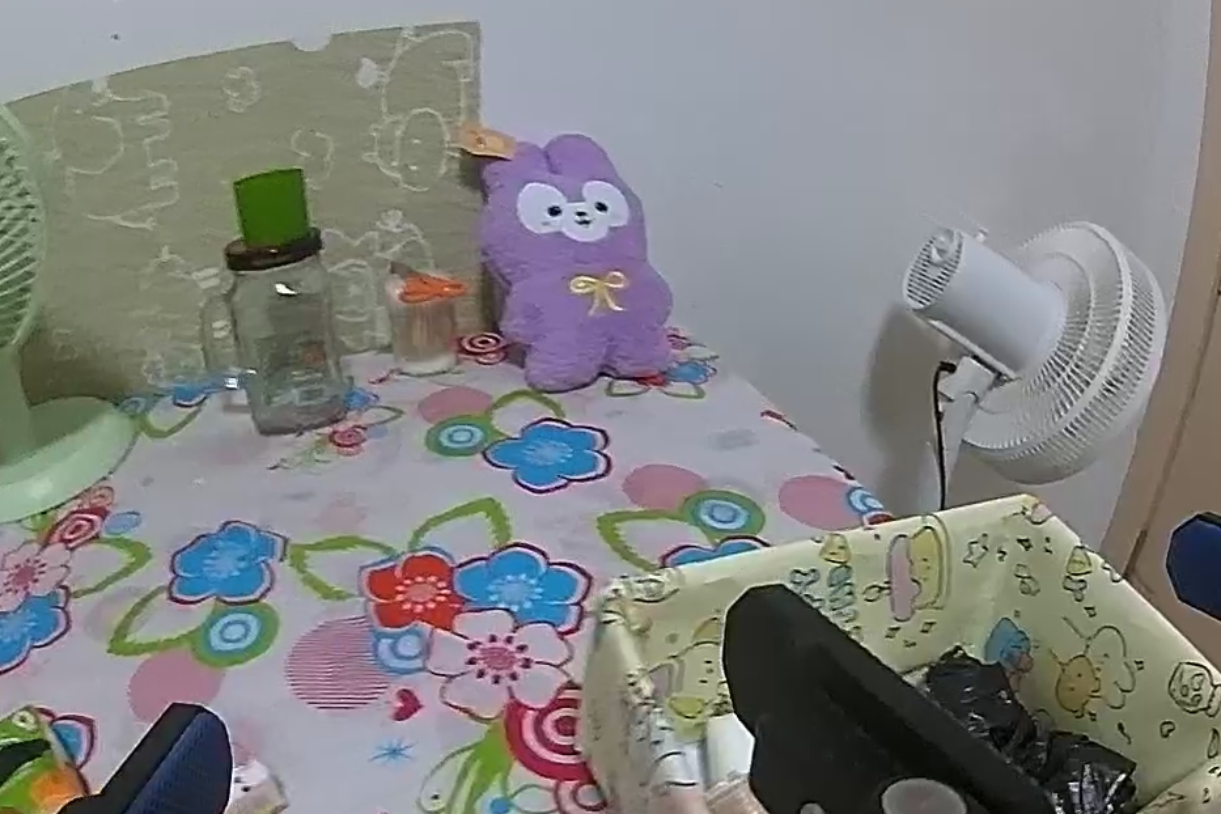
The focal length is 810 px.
Operator: Which side of the white fan seen at (x=1061, y=321) is the midpoint between the purple plush seen at (x=560, y=227) and the white fan seen at (x=1061, y=321), left or right?
Robot: Left
Operator: Numbering the items starting from the image's right edge, which gets number 1, the purple plush seen at (x=560, y=227) or the white fan seen at (x=1061, y=321)?
Robot: The white fan
